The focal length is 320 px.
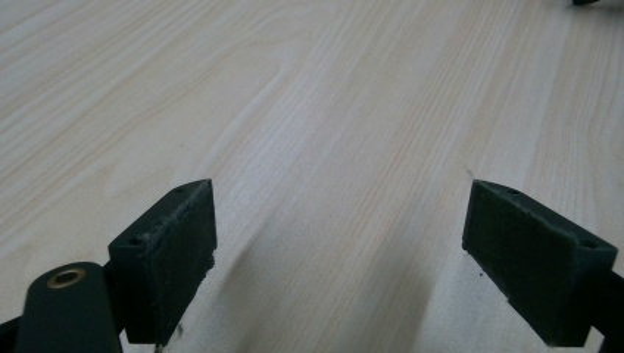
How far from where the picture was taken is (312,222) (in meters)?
0.12

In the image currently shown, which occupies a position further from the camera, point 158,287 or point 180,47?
point 180,47

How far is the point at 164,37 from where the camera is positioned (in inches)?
6.70

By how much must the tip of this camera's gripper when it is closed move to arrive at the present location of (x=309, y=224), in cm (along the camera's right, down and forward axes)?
(-1.0, 1.1, 1.0)

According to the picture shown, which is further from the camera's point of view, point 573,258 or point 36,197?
point 36,197

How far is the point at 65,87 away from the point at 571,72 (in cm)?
25.7

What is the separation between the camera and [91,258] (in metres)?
0.12

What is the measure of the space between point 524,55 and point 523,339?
0.14m

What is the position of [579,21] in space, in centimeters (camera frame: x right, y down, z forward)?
(15.8, -9.2, 18.8)

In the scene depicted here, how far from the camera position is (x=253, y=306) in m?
0.11

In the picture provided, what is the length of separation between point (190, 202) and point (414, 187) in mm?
90

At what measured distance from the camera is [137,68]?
15.9 cm

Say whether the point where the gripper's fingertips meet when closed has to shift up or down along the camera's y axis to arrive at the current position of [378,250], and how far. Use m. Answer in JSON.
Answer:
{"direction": "down", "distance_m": 0.020}

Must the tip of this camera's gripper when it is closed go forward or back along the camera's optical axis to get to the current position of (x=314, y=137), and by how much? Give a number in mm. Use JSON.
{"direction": "forward", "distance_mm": 29}

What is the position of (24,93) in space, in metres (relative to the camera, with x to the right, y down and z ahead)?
(-0.136, -0.039, 0.150)

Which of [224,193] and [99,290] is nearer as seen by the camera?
[99,290]

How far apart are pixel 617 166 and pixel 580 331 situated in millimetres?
115

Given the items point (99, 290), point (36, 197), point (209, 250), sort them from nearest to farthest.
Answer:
point (99, 290)
point (209, 250)
point (36, 197)

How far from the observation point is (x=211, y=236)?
9.2 cm

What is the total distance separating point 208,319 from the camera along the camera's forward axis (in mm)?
107

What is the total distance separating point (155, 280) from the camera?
65mm

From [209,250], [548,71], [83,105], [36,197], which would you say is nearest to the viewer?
[209,250]

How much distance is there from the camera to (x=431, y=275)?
0.12 metres

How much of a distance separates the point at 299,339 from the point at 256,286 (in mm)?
23

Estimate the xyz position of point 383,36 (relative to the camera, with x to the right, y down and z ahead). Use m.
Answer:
(0.039, -0.078, 0.176)

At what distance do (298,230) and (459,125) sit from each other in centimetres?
9.0

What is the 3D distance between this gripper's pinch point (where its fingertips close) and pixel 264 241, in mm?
33
